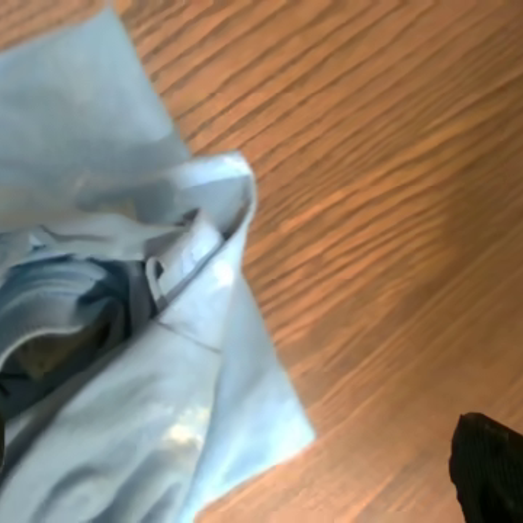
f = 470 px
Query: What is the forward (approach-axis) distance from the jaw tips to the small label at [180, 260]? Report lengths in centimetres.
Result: 7.6 centimetres
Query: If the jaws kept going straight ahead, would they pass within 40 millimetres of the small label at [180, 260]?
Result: Yes
